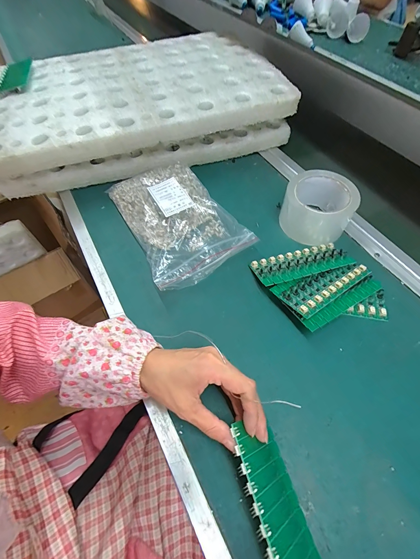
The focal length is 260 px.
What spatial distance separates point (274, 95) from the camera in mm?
473

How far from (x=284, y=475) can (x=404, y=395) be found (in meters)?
0.17

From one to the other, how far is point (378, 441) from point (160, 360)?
0.805 ft

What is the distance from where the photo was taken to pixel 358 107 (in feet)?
1.66

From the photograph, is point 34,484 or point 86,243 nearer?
point 34,484

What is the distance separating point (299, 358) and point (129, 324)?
8.22 inches

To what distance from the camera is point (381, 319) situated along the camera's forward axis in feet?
1.14

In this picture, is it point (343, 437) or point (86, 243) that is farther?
point (86, 243)

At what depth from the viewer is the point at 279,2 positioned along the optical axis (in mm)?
1102

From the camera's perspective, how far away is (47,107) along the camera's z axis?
0.48m

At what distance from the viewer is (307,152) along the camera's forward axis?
0.56 m

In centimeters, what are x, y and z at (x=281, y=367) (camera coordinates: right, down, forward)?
(8.8, 10.8, 32.1)

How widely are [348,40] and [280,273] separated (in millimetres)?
1041

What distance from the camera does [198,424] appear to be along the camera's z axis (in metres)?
0.24

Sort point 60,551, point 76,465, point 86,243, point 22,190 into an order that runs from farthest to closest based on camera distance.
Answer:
point 22,190 → point 86,243 → point 76,465 → point 60,551

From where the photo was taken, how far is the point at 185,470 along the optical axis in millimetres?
260

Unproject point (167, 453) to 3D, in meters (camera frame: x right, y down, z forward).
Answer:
(-0.044, 0.180, 0.270)

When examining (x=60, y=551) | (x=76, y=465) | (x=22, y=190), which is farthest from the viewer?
(x=22, y=190)

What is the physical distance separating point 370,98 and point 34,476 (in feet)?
2.58

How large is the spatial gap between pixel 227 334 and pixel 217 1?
1.72m

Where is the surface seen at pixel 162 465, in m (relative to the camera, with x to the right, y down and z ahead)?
(-0.068, 0.267, 0.374)

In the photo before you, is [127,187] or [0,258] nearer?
[127,187]

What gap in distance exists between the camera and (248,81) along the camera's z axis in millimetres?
502
